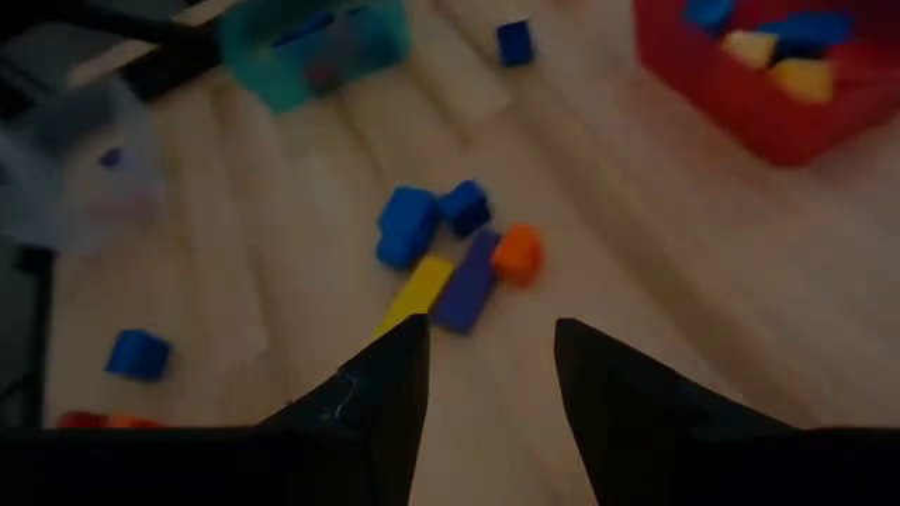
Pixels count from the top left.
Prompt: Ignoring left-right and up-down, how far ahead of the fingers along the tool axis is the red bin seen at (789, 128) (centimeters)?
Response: Approx. 19.4 centimeters

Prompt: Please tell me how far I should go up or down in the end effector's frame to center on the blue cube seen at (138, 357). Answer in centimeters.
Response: 13.3 centimeters down

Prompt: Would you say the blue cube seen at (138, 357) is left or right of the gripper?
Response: Left

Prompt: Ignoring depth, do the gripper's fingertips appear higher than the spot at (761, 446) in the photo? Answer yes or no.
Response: Yes

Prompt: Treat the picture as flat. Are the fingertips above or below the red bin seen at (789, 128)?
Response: Below

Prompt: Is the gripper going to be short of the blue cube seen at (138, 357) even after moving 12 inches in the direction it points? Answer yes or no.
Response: No

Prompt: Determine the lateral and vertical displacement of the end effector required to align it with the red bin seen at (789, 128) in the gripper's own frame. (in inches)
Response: 7.8 inches right, then 1.2 inches up

